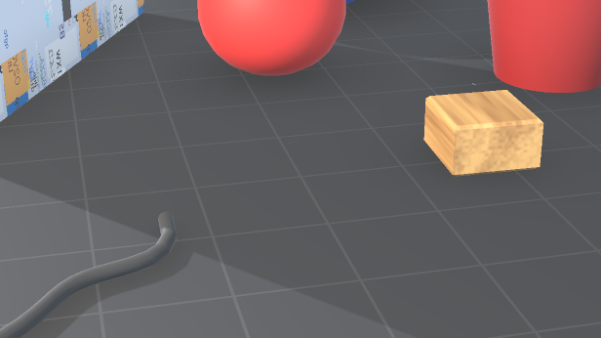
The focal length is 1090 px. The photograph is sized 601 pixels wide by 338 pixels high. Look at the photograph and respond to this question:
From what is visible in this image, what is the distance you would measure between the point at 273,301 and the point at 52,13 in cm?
23.5

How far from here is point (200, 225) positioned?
1.249 feet

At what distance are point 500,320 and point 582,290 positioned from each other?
33mm

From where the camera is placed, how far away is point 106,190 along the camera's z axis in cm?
40.8

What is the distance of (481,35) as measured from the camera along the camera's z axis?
1.905 ft

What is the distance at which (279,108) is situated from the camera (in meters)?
0.48

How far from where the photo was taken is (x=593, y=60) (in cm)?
49.4

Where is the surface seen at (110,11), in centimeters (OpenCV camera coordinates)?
(-10.1, -8.4, 57.7)

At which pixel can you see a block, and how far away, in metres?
(483, 133), 0.410 metres

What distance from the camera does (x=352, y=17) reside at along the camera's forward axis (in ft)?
2.02

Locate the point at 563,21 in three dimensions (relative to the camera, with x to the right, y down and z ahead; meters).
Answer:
(0.115, -0.064, 0.481)

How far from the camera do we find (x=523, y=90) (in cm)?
50.3

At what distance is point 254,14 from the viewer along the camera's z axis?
19.12 inches
